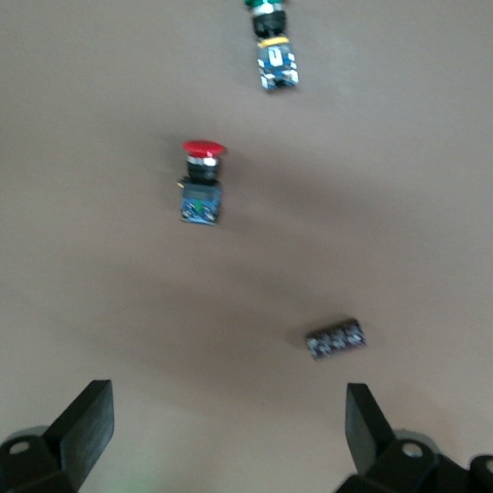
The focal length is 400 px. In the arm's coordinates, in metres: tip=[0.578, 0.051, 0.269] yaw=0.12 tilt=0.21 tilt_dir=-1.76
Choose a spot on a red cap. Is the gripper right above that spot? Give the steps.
Red cap: pixel (196, 148)
Where the gripper would land: (262, 225)
Gap right in the image ≈ -0.059 m
Gap up in the image ≈ 0.082 m
Image right, in the arm's axes = (cos(yaw), sin(yaw)) = (cos(0.12), sin(0.12)) = (0.993, 0.120)
Image up, in the arm's axes = (-sin(yaw), cos(yaw)) = (-0.120, 0.993)
Move = gap right × image right + gap up × image up = -0.059 × (0.993, 0.120) + 0.082 × (-0.120, 0.993) = (-0.068, 0.074) m
New position = tip + move = (0.578, 0.051) + (-0.068, 0.074) = (0.510, 0.125) m
Distance to move = √((-0.068)² + 0.074²) = 0.100 m
Lined up (within 0.02 m)? 0.100 ≥ 0.02, so no
